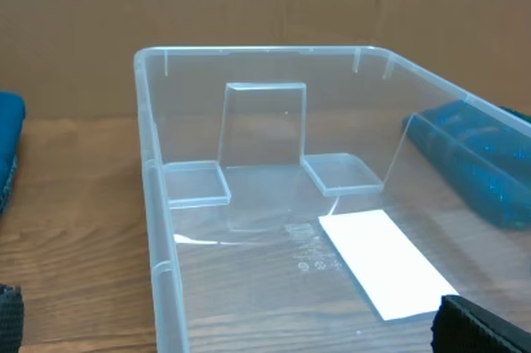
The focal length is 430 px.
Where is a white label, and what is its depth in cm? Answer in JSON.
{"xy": [404, 285], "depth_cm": 34.0}
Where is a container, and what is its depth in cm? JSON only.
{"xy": [296, 134], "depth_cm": 48.6}
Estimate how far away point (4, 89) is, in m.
0.559
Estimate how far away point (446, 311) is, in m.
0.091
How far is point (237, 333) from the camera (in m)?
0.294
